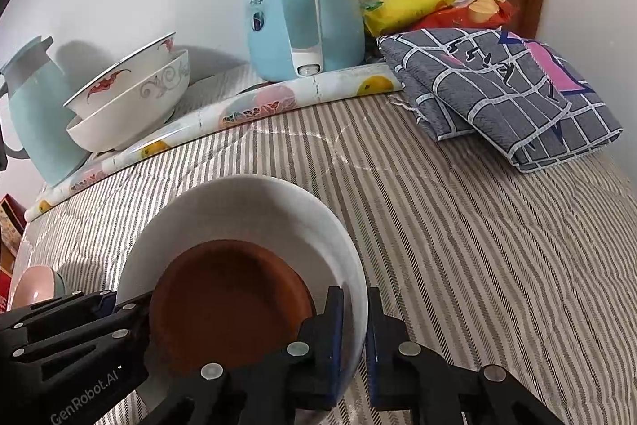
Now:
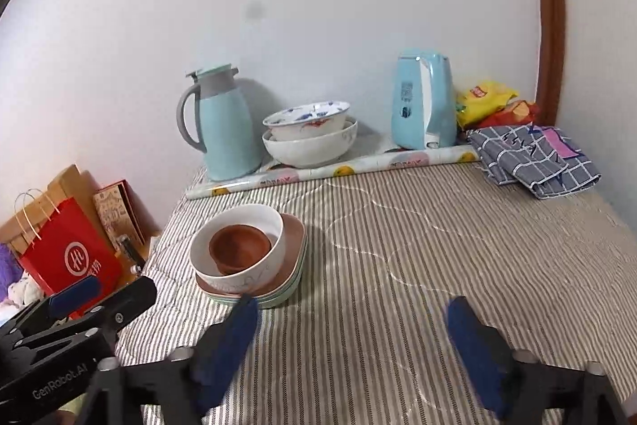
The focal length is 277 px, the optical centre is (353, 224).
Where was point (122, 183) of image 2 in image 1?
[6, 200]
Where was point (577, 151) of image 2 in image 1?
[582, 83]
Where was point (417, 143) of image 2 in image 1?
[284, 70]
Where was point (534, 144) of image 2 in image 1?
[511, 62]
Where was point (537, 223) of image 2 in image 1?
[518, 240]
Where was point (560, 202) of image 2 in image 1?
[560, 177]
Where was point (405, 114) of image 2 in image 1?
[258, 25]
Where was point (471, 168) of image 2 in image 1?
[383, 105]
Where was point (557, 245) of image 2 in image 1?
[556, 299]
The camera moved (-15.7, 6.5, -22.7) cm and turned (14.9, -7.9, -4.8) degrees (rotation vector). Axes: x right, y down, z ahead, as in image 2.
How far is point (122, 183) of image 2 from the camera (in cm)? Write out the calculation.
Match in image 1: (6, 200)
Lens distortion: too large to triangulate
Depth by eye ≈ 60.3 cm
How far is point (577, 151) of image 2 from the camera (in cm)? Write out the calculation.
Match in image 1: (582, 83)
Lens distortion: too large to triangulate
Depth by eye ≈ 45.0 cm
